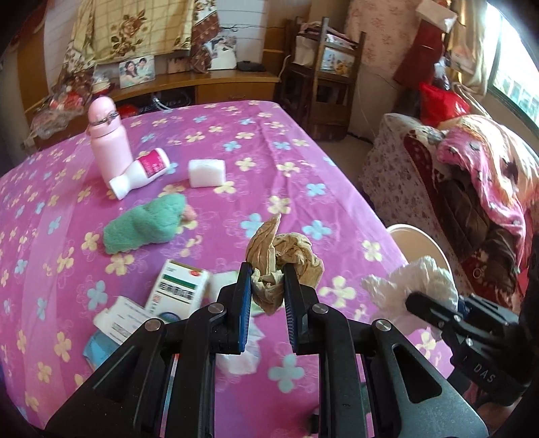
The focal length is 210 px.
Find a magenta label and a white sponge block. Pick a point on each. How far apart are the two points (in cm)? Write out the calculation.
Magenta label: pixel (152, 163), depth ≈ 30.1 cm
White sponge block: pixel (204, 172), depth ≈ 31.5 cm
Offset in the image plane ≈ 9.5 cm
Depth offset = 31.5 − 30.1 = 1.4 cm
Distance = √(offset in the image plane² + depth offset²) = √(9.5² + 1.4²) = 9.6 cm
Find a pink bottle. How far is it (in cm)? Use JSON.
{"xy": [111, 149], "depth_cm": 25.3}
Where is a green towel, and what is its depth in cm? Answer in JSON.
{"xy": [152, 222], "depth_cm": 22.5}
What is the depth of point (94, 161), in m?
0.36
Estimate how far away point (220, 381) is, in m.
0.16
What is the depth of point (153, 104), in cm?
106.9
